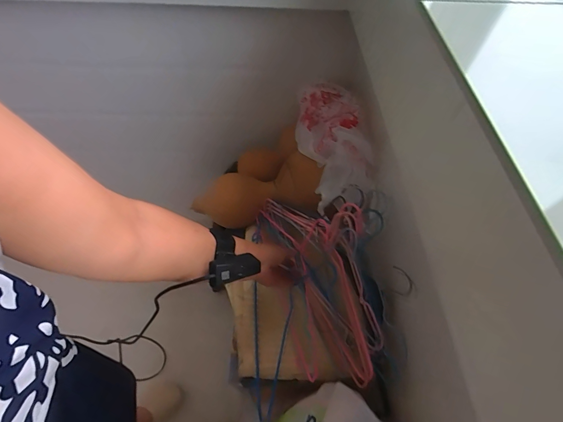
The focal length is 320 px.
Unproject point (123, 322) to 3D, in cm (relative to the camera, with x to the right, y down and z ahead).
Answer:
(-54.8, 38.7, 111.0)

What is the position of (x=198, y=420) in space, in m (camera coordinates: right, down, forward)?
(-0.252, 0.639, 0.975)

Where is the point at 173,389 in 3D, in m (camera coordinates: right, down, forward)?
(-0.352, 0.584, 1.046)

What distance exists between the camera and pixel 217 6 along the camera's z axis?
655mm

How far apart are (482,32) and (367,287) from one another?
1.457 feet

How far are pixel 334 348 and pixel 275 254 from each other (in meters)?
0.219

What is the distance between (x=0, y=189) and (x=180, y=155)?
777 mm

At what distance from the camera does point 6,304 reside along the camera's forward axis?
23.2 cm

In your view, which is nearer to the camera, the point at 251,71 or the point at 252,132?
the point at 251,71

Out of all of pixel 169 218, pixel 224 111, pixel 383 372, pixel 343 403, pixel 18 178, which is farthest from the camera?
pixel 224 111

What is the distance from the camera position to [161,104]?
86.1 centimetres

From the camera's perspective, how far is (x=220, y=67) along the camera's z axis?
78.2 centimetres

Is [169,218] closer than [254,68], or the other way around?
[169,218]

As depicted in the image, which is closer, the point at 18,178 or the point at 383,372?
the point at 18,178

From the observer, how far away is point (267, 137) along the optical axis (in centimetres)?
91.4

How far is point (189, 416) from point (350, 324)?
703mm

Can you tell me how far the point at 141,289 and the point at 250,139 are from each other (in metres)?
0.674

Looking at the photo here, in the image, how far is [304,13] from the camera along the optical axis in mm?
621

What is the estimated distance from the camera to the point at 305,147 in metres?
0.743

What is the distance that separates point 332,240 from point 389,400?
0.957 feet

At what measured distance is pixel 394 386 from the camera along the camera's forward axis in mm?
556

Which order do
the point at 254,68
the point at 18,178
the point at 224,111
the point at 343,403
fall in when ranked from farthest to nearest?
the point at 224,111, the point at 254,68, the point at 343,403, the point at 18,178

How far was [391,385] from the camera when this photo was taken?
558 mm
